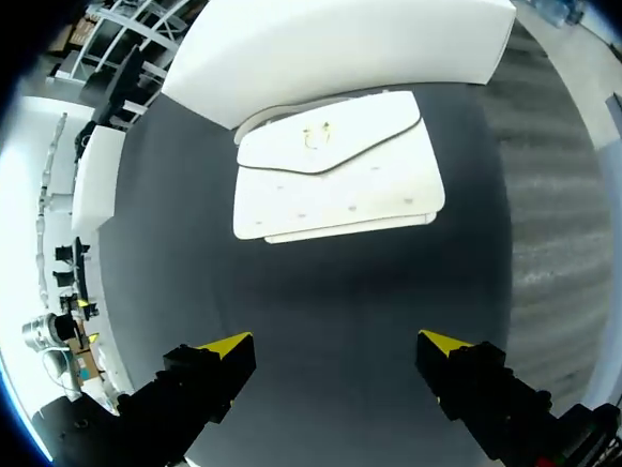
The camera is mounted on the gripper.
From where the picture was taken, pixel x=455, y=332 is about 19.0cm away.
The depth of pixel x=483, y=114 is 18.4cm.
The direct distance between pixel x=455, y=332 and pixel x=427, y=196 works out to 15.4cm.
From where the picture was taken, pixel x=473, y=334 is about 18.1cm away.
The estimated distance from pixel x=519, y=227 to pixel x=388, y=118 is 18.3cm.
